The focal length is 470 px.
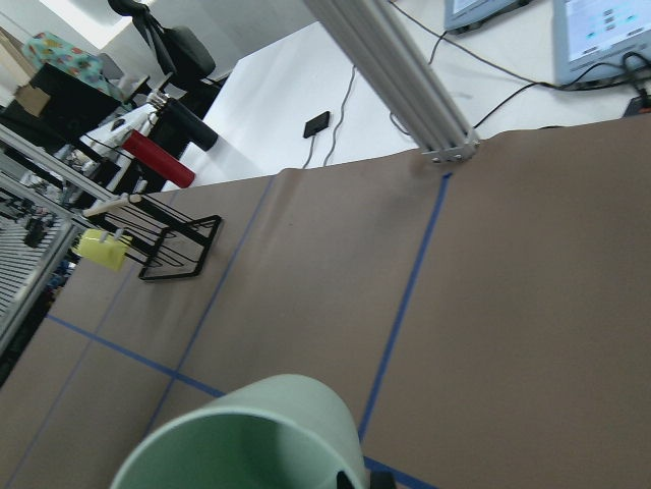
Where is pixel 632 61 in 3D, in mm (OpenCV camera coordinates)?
(389, -230, 592)

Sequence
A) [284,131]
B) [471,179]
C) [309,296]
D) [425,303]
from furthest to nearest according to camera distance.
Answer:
[284,131] → [309,296] → [471,179] → [425,303]

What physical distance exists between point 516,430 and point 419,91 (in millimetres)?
352

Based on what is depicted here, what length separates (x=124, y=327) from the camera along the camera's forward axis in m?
0.987

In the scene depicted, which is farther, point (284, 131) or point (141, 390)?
point (284, 131)

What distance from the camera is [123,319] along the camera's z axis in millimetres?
1010

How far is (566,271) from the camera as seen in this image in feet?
1.447

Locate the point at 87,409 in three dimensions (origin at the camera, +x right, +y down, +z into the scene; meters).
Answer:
(-0.462, 0.323, 0.910)

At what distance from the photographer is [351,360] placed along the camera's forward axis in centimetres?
55.3

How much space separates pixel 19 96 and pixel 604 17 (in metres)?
2.173

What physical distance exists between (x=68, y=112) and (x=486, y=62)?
1.909 m

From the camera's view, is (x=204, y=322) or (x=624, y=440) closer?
(x=624, y=440)

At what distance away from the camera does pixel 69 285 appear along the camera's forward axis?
135.6cm

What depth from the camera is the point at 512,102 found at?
744 millimetres

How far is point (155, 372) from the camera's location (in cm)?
82.0

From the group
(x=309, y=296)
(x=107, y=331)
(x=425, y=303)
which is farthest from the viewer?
(x=107, y=331)

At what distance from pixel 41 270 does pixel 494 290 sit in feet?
6.235

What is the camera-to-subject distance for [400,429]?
0.469 m

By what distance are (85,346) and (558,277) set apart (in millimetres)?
1006

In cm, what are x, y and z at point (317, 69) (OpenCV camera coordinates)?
(-2.1, -46.9, 127.5)

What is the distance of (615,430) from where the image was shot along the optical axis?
0.355m

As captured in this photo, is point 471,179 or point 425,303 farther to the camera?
point 471,179

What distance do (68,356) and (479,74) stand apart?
107.7 centimetres
